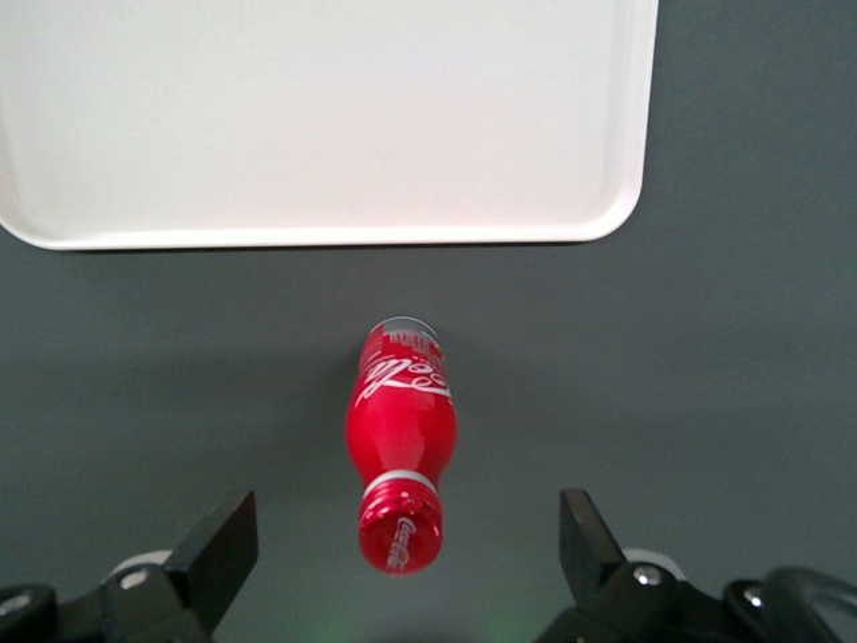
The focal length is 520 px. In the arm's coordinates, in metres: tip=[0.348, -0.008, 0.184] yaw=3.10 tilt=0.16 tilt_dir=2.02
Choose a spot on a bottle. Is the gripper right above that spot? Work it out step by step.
Bottle: at (399, 421)
Spot straight below the gripper: (400, 400)
Error right in the image ≈ -0.001 m
Error up in the image ≈ -0.005 m
Image right, in the arm's axes = (cos(yaw), sin(yaw)) = (cos(3.10), sin(3.10)) = (-0.999, 0.042)
Image up, in the arm's axes = (-sin(yaw), cos(yaw)) = (-0.042, -0.999)
Move = error right * image right + error up * image up = -0.001 * (-0.999, 0.042) + (-0.005) * (-0.042, -0.999) = (0.001, 0.005) m
New position = tip + move = (0.348, -0.008) + (0.001, 0.005) = (0.349, -0.003) m
Distance to move = sqrt(0.001^2 + 0.005^2) = 0.005 m
Lined up (within 0.02 m)? 0.005 < 0.02, so yes
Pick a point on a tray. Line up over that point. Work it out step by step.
Tray: at (177, 123)
Spot straight below the gripper: (400, 400)
Error right in the image ≈ -0.123 m
Error up in the image ≈ 0.127 m
Image right, in the arm's axes = (cos(yaw), sin(yaw)) = (cos(3.10), sin(3.10)) = (-0.999, 0.042)
Image up, in the arm's axes = (-sin(yaw), cos(yaw)) = (-0.042, -0.999)
Move = error right * image right + error up * image up = -0.123 * (-0.999, 0.042) + 0.127 * (-0.042, -0.999) = (0.118, -0.132) m
New position = tip + move = (0.348, -0.008) + (0.118, -0.132) = (0.466, -0.140) m
Distance to move = sqrt(0.118^2 + (-0.132)^2) = 0.177 m
Lined up before moving (within 0.02 m)? 0.177 >= 0.02, so no
